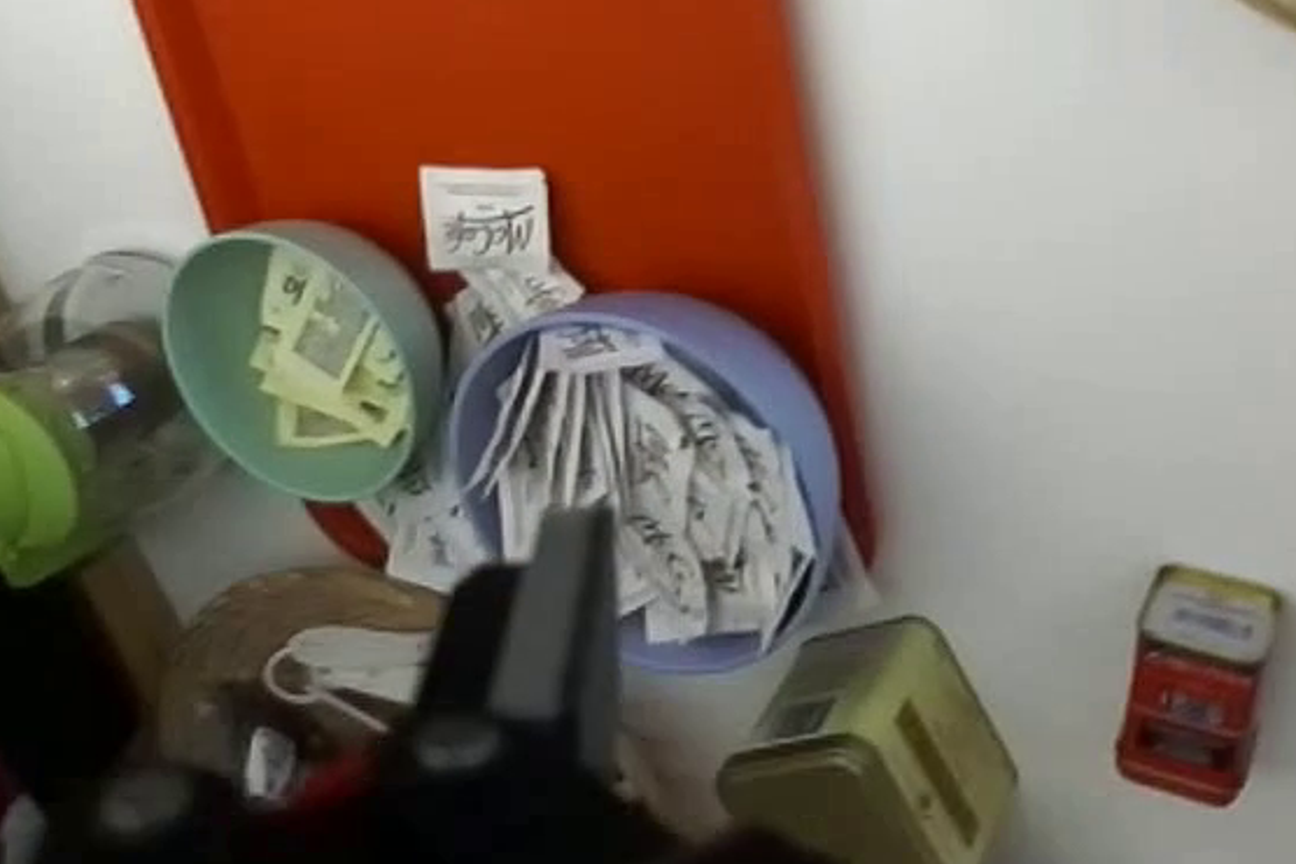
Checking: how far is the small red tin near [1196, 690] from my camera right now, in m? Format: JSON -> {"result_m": 0.581}
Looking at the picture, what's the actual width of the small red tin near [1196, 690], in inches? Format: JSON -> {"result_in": 1.7}
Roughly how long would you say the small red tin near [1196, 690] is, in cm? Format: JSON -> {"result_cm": 8.1}
